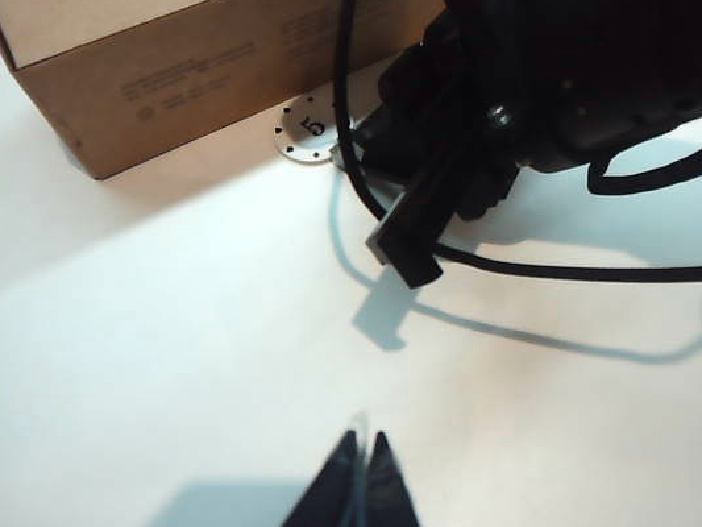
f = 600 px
the brown cardboard box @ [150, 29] vert. offset from the gripper's centerline, wrist cam: Up 0.03m
end effector lateral offset to the brown cardboard box: Left 0.09m
the brown cardboard box offset from the jaw tips along pointing direction: 0.16m
